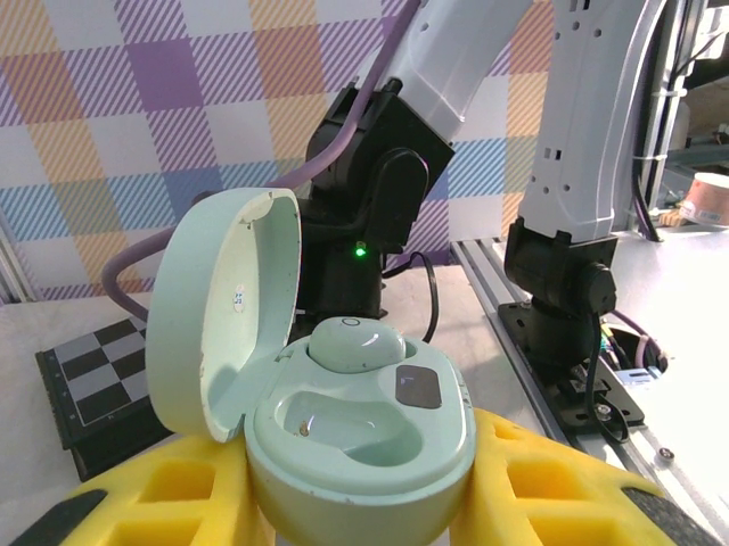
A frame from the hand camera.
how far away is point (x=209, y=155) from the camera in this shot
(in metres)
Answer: 0.673 m
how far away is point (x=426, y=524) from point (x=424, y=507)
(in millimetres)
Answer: 5 mm
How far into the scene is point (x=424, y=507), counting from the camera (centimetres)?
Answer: 6.2 cm
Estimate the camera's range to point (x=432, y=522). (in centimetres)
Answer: 6.5 cm
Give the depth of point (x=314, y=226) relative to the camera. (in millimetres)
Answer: 257 mm
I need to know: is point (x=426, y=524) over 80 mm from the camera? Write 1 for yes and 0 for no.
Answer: 0
